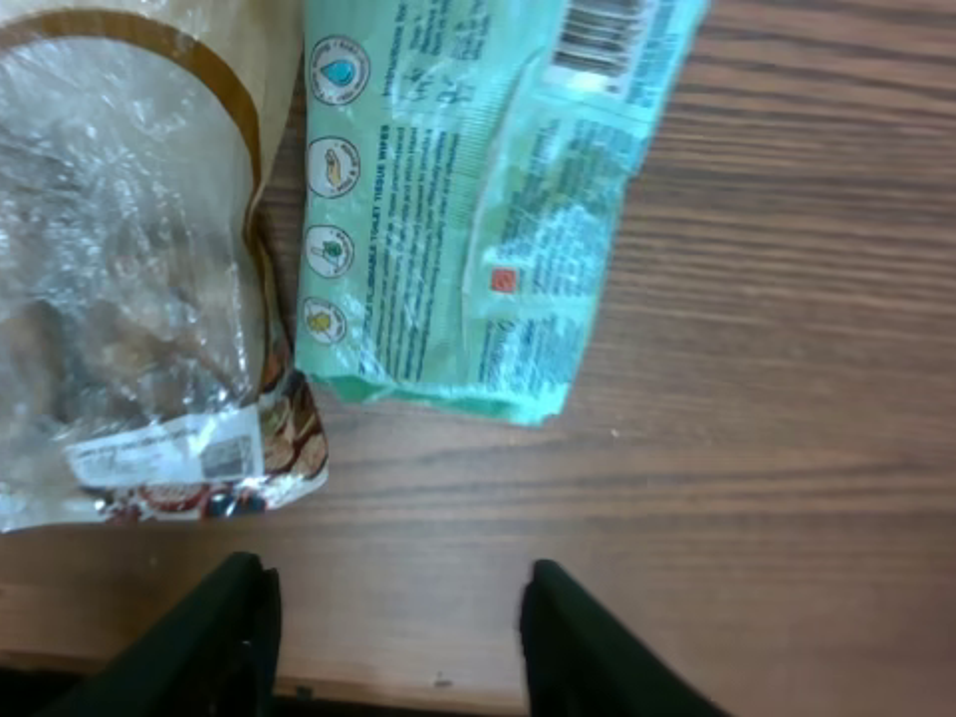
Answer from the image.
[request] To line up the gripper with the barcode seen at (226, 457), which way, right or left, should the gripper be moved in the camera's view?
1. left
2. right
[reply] 1. left
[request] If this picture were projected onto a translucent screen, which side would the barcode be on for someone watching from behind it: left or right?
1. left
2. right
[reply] 2. right
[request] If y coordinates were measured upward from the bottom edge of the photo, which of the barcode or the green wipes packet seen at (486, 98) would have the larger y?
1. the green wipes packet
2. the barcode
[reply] 1. the green wipes packet
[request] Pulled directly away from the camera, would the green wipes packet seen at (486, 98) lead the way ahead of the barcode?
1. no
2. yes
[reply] 1. no
